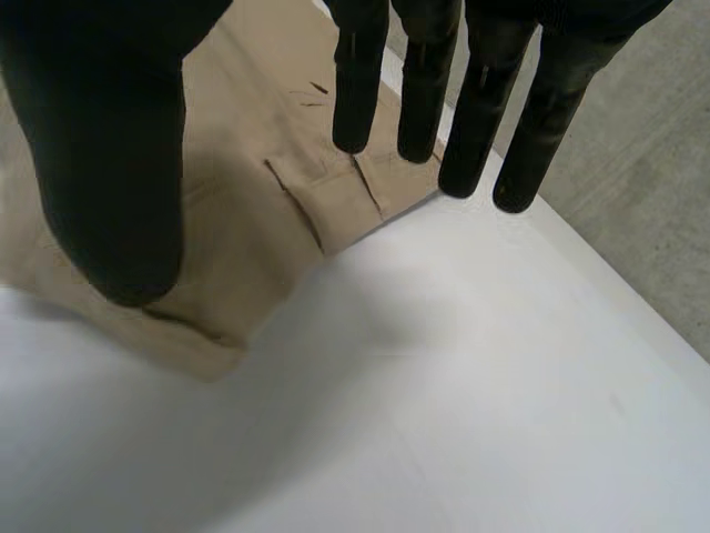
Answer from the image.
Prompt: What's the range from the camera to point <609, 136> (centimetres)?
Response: Point <609, 136> appears at a camera distance of 59.1 cm.

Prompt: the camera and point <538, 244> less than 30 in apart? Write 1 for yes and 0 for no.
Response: 1

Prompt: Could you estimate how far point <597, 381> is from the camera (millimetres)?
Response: The camera is separated from point <597, 381> by 337 mm.

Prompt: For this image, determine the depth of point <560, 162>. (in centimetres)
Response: Point <560, 162> lies at roughly 63.3 cm from the camera.

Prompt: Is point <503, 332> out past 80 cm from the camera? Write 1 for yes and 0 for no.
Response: 0

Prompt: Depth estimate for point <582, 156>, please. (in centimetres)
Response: Measured from the camera, point <582, 156> is 61.4 cm away.

